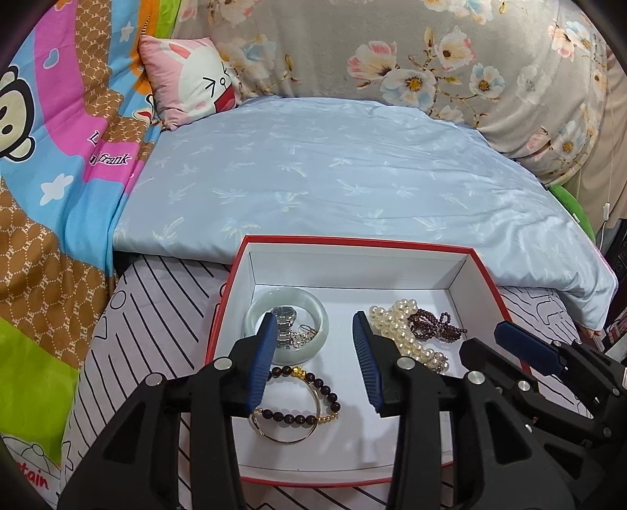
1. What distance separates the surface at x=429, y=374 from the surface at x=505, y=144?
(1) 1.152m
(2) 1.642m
1
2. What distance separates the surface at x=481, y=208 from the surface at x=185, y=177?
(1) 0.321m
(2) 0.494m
2
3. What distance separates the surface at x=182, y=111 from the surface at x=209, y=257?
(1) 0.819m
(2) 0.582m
2
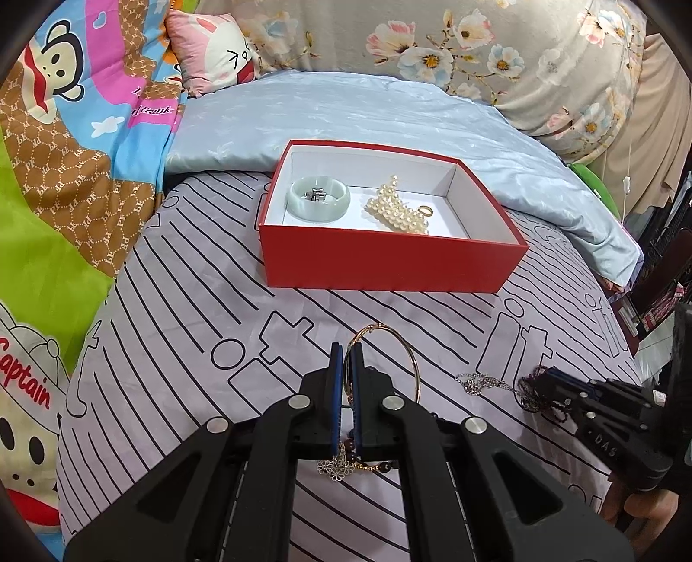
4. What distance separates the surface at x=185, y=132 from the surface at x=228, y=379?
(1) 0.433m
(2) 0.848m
1
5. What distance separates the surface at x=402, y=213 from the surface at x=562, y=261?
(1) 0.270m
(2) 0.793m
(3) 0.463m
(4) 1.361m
1
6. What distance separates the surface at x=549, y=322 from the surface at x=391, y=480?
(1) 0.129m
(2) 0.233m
2
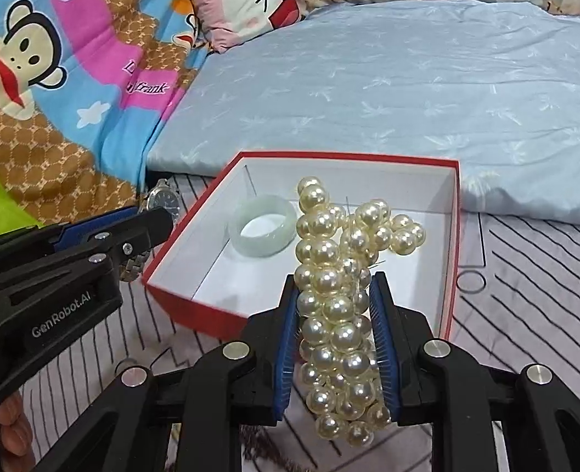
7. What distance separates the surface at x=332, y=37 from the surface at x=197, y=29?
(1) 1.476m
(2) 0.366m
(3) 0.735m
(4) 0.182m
2
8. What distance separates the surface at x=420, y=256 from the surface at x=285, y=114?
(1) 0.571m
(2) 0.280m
2
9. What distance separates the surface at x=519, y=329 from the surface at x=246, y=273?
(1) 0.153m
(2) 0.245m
2
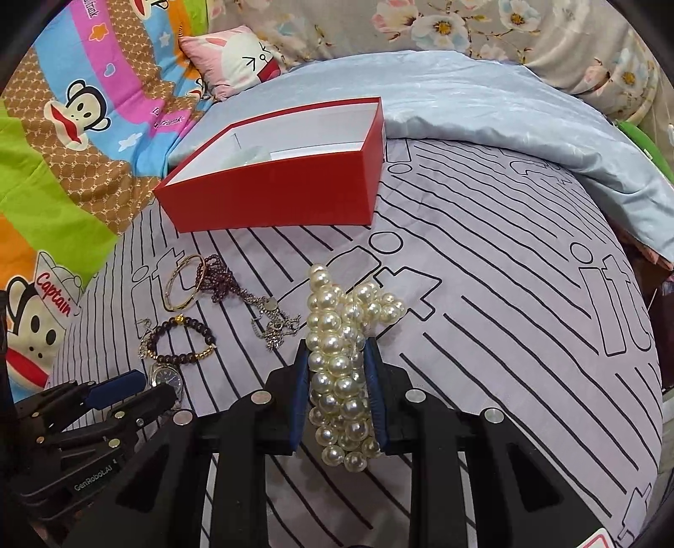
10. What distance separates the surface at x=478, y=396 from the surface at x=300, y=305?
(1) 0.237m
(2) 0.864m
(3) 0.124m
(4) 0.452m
3
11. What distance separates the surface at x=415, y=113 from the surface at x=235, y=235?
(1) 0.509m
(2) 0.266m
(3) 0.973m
2
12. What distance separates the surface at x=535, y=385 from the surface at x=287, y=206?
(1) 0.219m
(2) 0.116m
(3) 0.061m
1
